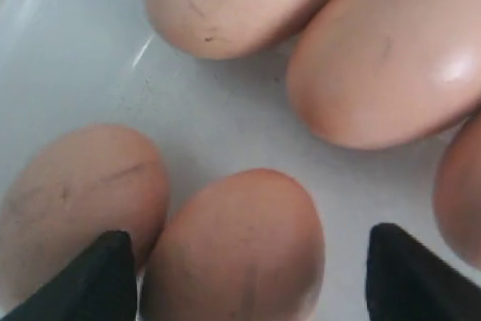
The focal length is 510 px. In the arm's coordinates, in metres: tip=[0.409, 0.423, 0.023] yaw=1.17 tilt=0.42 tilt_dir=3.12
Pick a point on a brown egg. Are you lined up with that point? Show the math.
Brown egg: at (420, 42)
Going straight down, the gripper lands at: (248, 266)
Offset right in the image ≈ 0.039 m
Offset up in the image ≈ 0.052 m
Image right, in the arm's axes = (cos(yaw), sin(yaw)) = (cos(1.17), sin(1.17)) = (0.390, 0.921)
Image up, in the arm's axes = (-sin(yaw), cos(yaw)) = (-0.921, 0.390)
Move = offset right * image right + offset up * image up = 0.039 * (0.390, 0.921) + 0.052 * (-0.921, 0.390) = (-0.033, 0.056) m
Goal = tip + move = (0.409, 0.423) + (-0.033, 0.056) = (0.376, 0.479) m
Length of the move = sqrt((-0.033)^2 + 0.056^2) = 0.065 m
Lined up (within 0.02 m)? 0.065 >= 0.02, so no
